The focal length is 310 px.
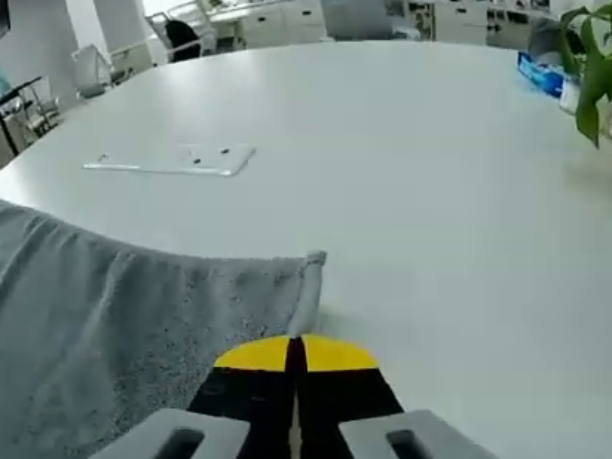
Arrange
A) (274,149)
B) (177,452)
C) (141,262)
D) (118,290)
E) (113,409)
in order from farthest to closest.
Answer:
(274,149)
(141,262)
(118,290)
(113,409)
(177,452)

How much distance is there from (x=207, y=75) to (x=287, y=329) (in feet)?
2.172

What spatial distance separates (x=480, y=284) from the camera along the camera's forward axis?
17.6 cm

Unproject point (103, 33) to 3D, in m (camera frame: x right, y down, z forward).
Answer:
(-2.606, -2.465, 2.837)

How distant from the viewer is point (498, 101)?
1.175ft

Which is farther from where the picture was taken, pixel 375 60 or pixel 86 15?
pixel 86 15

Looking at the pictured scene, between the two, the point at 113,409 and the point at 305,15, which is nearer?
the point at 113,409

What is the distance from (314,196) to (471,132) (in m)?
0.199

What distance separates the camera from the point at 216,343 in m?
0.170

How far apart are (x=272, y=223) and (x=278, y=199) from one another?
0.029m

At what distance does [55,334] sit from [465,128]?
0.443 m

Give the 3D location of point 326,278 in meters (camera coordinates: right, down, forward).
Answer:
(0.013, 0.031, 0.200)

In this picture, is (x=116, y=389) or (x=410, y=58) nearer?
(x=116, y=389)

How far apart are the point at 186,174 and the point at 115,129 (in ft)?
0.992

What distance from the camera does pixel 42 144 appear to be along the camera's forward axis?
554 millimetres

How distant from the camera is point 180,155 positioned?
353mm

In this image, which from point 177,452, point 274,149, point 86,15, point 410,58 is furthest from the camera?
point 86,15

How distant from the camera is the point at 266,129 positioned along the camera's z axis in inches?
14.51

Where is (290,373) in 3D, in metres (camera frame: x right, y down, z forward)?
(-0.004, 0.046, 0.093)

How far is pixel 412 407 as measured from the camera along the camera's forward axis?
13.4 centimetres

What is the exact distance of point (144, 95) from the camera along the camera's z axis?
62.4cm

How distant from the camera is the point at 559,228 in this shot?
7.55 inches

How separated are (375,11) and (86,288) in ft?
7.360
